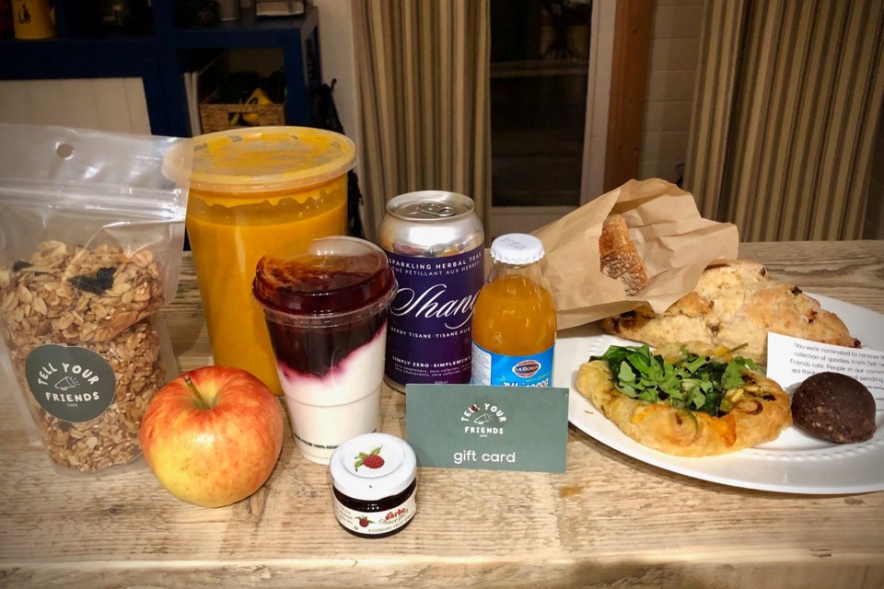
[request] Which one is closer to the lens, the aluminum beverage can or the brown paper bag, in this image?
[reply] the aluminum beverage can
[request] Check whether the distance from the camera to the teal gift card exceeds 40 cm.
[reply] yes
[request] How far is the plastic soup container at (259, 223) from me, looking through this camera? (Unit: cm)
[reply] 68.8 cm
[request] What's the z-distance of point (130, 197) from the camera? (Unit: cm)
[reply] 65.9 cm
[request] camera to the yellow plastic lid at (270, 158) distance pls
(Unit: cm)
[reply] 72.8 cm
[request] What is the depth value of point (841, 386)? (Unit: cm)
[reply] 67.7 cm
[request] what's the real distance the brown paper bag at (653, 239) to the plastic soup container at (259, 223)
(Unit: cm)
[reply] 30.2 cm
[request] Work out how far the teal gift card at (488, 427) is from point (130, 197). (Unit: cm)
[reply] 24.9 cm
